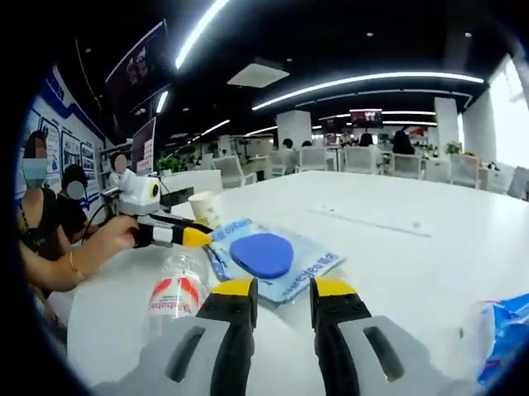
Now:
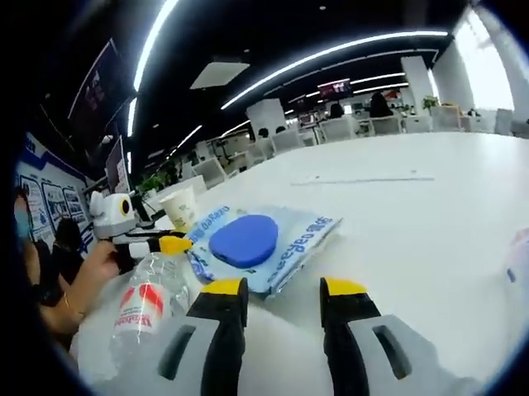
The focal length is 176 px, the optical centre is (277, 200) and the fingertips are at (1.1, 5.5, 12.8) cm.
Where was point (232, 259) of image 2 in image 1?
[251, 268]
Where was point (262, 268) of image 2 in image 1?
[278, 282]
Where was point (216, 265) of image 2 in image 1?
[234, 268]
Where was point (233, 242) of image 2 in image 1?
[253, 254]
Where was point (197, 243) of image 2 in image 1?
[217, 243]
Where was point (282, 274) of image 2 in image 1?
[296, 291]
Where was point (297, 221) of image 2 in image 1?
[311, 252]
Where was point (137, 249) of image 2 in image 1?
[161, 233]
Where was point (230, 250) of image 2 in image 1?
[249, 260]
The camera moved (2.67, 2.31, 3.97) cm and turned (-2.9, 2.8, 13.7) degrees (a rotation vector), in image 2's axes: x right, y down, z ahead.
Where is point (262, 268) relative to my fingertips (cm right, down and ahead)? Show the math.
Match in image 1: (278, 282)
Lens distortion: too large to triangulate
Estimated depth ~ 14.5 cm
Right of the camera ~ -1.3 cm
Down from the camera ~ 5.9 cm
Offset = (right, down, depth) - fingertips = (-1.3, 5.9, 14.5) - (1.1, 5.5, 12.8) = (-2.4, 0.4, 1.7) cm
Would the fingertips close on that exact spot? no
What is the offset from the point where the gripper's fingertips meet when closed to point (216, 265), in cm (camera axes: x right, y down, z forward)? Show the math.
Match in image 1: (234, 268)
Lens distortion: too large to triangulate
Estimated depth ~ 17.2 cm
Right of the camera ~ -6.6 cm
Down from the camera ~ 7.0 cm
Offset = (right, down, depth) - fingertips = (-6.6, 7.0, 17.2) - (1.1, 5.5, 12.8) = (-7.7, 1.5, 4.4) cm
Would the fingertips close on that exact spot? no
